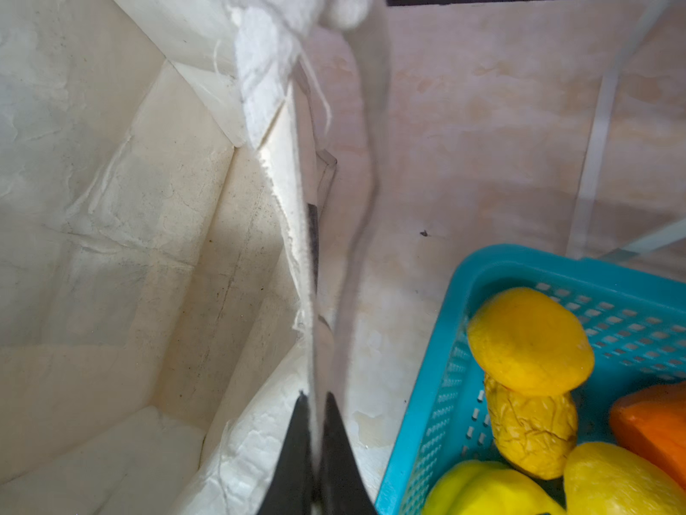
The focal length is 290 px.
From the viewpoint of this photo, the teal basket located at 446,356 is 196 millimeters away.
Of the pair the spot at pixel 462,52 and the spot at pixel 504,489, the one farther out is the spot at pixel 462,52.
Seen from the camera, of the spot at pixel 170,222 and the spot at pixel 0,157 the further one is the spot at pixel 170,222.
From where the picture was taken, the spot at pixel 374,162 is about 358 millimeters away.
